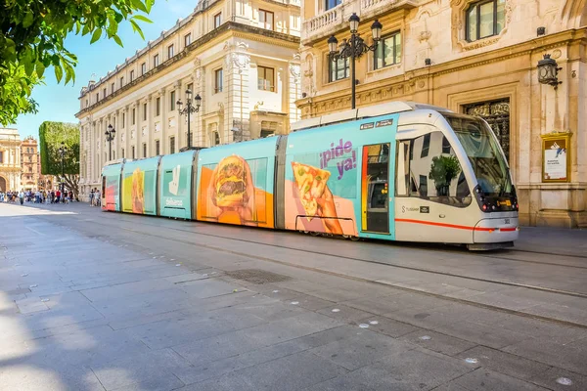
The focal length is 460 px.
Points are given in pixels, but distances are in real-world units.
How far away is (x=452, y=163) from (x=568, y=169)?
7560 mm

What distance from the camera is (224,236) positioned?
1448 centimetres

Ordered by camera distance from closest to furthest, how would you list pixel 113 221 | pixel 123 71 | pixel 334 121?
pixel 334 121, pixel 113 221, pixel 123 71

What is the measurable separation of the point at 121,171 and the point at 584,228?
83.6ft

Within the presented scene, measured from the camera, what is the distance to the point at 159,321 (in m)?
5.05

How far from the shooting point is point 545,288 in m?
6.43

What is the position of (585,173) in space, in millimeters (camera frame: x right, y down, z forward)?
(9631, -726, 15266)

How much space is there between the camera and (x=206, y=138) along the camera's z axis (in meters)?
37.4

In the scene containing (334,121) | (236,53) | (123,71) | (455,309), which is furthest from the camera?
(123,71)

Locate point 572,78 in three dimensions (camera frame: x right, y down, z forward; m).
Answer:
(9.19, -3.85, 15.23)

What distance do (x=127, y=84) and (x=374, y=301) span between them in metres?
52.0

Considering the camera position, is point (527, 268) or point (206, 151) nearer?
point (527, 268)

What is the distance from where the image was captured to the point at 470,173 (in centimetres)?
991

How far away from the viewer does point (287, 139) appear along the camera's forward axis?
15.3 metres

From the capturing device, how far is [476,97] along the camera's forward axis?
1800 cm

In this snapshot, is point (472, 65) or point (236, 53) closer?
point (472, 65)

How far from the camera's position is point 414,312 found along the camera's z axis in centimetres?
529

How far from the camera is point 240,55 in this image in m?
33.8

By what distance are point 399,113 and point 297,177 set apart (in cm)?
435

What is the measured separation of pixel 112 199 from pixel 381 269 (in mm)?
27056

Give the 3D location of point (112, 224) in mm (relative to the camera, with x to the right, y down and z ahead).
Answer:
(-7718, 1227, 19688)

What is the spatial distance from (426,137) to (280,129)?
86.1 ft

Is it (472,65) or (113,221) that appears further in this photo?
(113,221)
